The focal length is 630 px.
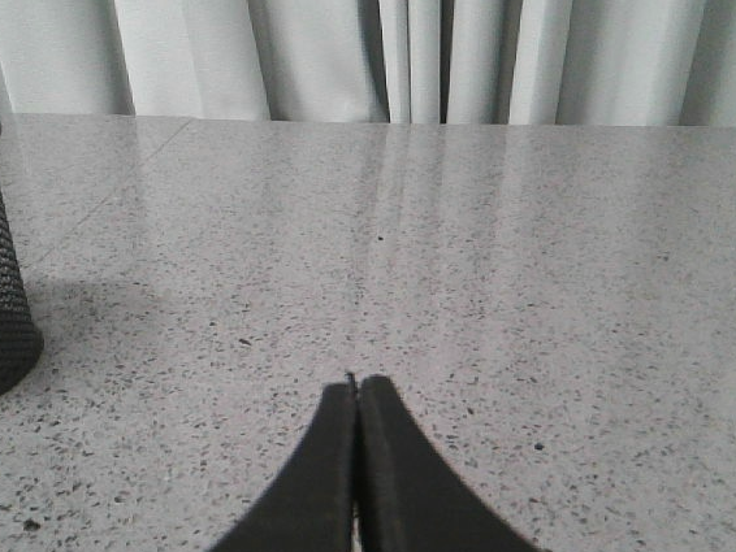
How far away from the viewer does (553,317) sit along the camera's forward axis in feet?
0.971

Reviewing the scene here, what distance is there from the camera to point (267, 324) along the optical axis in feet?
0.944

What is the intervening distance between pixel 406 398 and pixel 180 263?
0.158 meters

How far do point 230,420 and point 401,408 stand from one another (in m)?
0.146

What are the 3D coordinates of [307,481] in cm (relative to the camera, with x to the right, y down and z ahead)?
(-0.8, 2.6, 8.0)

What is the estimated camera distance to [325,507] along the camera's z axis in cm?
7.5

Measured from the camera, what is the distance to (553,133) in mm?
559

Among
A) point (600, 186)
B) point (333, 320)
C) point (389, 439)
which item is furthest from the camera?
point (600, 186)

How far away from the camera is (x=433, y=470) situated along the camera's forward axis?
0.270 ft

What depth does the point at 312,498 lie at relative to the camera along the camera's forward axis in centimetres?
7.7

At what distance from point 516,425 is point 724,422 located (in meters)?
0.075

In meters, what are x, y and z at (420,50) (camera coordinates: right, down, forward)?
(0.049, -0.212, 0.593)

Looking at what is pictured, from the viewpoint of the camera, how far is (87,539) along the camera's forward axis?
0.615ft

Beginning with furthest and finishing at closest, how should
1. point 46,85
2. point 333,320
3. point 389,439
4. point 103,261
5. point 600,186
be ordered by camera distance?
point 46,85
point 600,186
point 103,261
point 333,320
point 389,439

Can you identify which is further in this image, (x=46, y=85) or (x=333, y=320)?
(x=46, y=85)

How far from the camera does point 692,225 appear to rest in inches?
15.25

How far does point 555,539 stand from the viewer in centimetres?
19.0

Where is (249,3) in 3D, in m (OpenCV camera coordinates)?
(-0.111, -0.254, 0.586)

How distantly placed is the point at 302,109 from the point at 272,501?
60.6cm

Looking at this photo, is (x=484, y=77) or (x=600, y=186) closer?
(x=600, y=186)

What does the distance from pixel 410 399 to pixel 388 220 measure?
16.9 centimetres

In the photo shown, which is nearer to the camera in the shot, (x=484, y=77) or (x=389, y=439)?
(x=389, y=439)

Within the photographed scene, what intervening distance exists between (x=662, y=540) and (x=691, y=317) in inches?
5.37
